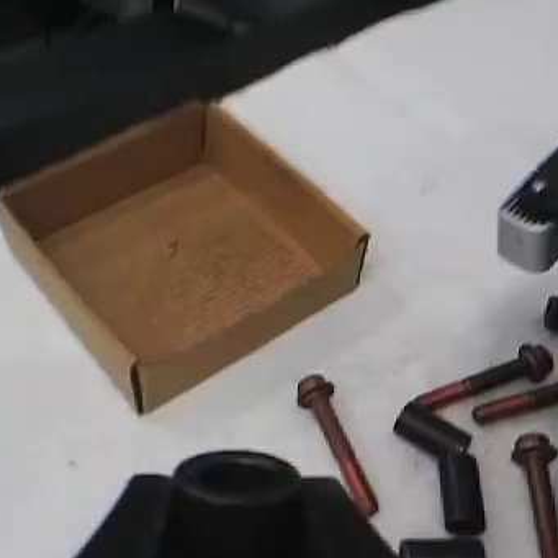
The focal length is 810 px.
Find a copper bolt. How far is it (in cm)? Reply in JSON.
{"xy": [534, 362], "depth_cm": 41.6}
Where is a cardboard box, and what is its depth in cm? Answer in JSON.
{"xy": [177, 243], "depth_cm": 49.3}
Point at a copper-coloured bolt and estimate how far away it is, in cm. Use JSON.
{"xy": [552, 395], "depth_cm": 40.7}
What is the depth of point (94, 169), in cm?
49.5
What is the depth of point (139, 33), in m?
1.239
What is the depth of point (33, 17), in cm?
201.4
